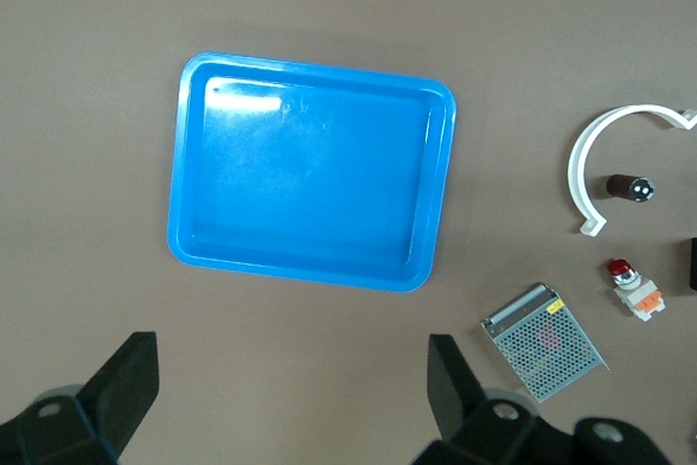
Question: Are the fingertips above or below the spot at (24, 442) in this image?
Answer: Above

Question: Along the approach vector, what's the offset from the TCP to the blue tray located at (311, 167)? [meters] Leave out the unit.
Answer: 0.434

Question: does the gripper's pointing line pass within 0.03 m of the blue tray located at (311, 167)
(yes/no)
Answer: No

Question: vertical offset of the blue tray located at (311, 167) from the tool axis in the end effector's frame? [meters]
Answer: up 0.047

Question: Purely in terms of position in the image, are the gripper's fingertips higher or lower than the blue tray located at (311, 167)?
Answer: Lower

